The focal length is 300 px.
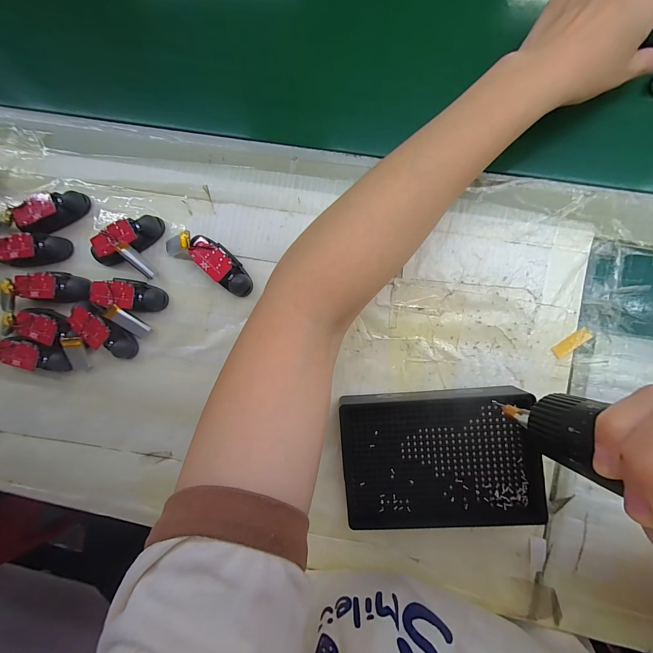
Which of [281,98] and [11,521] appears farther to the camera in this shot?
[281,98]

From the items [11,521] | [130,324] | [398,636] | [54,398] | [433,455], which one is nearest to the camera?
[398,636]

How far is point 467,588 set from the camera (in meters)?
0.236

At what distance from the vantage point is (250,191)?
0.843 feet

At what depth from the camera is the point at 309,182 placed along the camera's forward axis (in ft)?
0.833

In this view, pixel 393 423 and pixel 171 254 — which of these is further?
pixel 171 254

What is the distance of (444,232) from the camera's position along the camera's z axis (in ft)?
0.801

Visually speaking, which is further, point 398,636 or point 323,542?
point 323,542

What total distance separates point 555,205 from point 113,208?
1.209ft

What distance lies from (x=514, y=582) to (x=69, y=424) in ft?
1.307

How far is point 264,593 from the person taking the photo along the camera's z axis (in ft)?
0.338

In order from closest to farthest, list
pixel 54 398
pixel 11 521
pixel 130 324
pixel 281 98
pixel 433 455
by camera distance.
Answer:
pixel 433 455 → pixel 130 324 → pixel 54 398 → pixel 11 521 → pixel 281 98

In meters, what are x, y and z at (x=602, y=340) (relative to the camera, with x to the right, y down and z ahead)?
(0.215, 0.011, 0.234)

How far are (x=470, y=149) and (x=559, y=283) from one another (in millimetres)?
138

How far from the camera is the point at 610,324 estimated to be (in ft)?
0.775

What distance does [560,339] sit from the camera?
9.30 inches

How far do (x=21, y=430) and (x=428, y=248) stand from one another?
39.9 cm

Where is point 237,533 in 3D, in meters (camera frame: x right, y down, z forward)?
(-0.032, 0.073, 0.107)

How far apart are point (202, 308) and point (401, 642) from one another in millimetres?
260

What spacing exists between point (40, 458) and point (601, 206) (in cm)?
52.3

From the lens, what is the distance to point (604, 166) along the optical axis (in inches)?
26.66

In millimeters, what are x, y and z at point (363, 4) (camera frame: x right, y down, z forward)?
(126, -1104, 1032)

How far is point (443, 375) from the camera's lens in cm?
24.4
